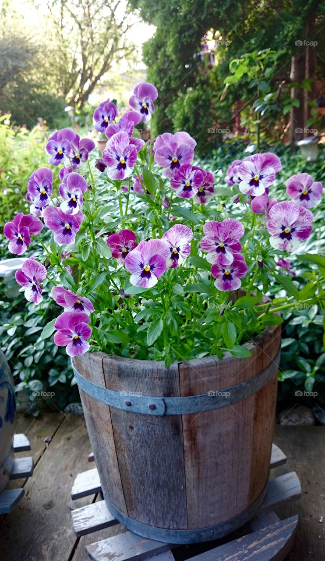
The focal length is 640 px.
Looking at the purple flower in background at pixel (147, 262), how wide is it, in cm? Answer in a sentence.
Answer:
The true width of the purple flower in background at pixel (147, 262) is 4.4 cm.
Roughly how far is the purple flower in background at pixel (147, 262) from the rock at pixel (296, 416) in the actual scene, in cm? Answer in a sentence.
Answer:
The vector from the purple flower in background at pixel (147, 262) to the rock at pixel (296, 416) has a length of 67.8 cm.
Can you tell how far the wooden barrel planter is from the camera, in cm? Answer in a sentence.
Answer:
In camera coordinates, the wooden barrel planter has a depth of 81.8 cm.
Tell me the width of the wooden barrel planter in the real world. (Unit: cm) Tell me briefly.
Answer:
In reality, the wooden barrel planter is 25.0 cm wide.
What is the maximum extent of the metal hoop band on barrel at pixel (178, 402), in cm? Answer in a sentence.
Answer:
The real-world length of the metal hoop band on barrel at pixel (178, 402) comes to approximately 23.8 cm.
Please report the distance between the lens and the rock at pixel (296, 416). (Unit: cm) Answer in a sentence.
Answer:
The rock at pixel (296, 416) lies at roughly 126.1 cm from the camera.
